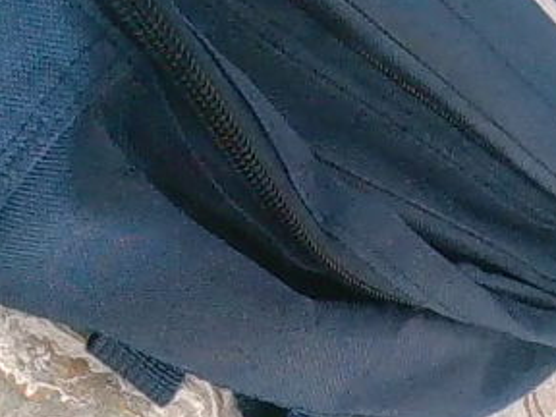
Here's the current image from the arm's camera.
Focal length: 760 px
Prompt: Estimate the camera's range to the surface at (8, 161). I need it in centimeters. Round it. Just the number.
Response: 14

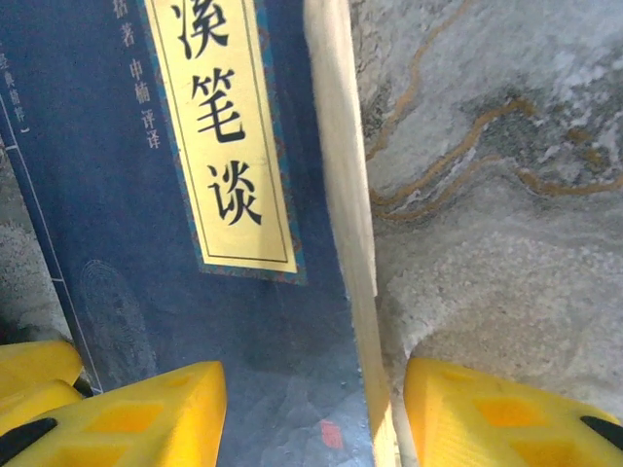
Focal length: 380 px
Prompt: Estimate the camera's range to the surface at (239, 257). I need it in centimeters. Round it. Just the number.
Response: 9

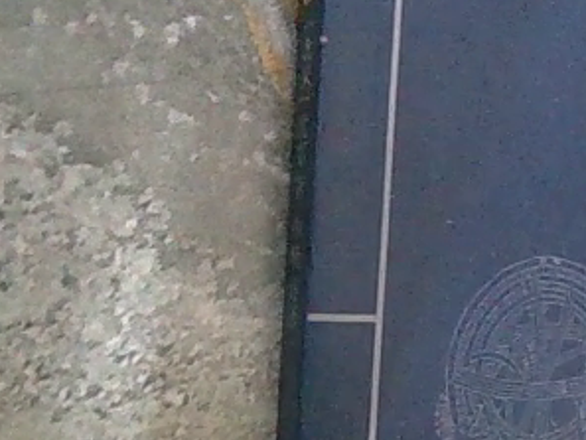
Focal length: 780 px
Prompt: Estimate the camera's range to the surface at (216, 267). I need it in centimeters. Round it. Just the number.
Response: 9

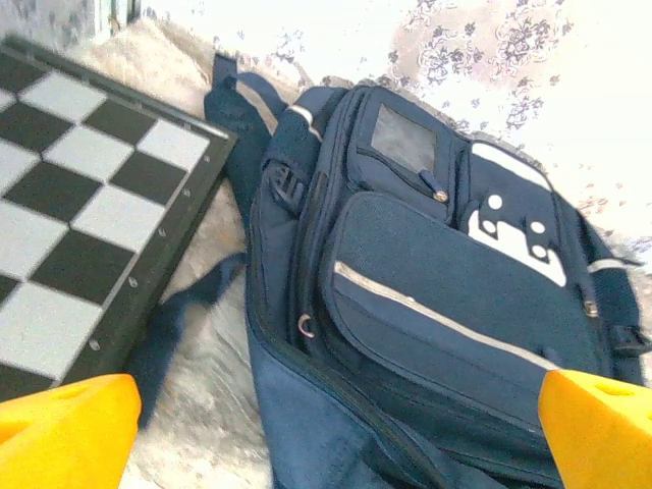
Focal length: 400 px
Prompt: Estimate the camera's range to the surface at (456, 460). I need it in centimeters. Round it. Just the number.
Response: 23

